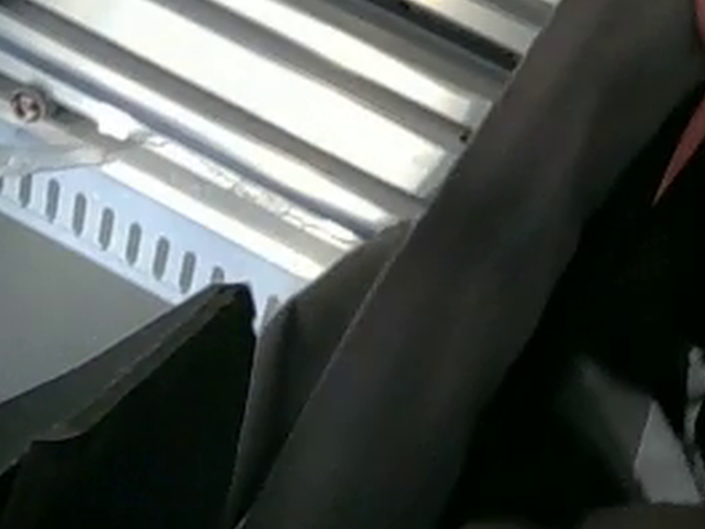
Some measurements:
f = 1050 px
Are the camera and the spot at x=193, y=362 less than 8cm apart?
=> No.
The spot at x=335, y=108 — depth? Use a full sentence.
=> The picture puts the spot at x=335, y=108 at a depth of 30.1cm.
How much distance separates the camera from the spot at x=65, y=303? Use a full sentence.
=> The picture puts the spot at x=65, y=303 at a depth of 40.1cm.
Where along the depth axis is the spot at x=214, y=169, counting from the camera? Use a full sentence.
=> From where the picture was taken, the spot at x=214, y=169 is about 33.4cm away.
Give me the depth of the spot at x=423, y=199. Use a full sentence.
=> The camera is separated from the spot at x=423, y=199 by 30.5cm.
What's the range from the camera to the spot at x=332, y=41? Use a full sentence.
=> In camera coordinates, the spot at x=332, y=41 has a depth of 29.0cm.
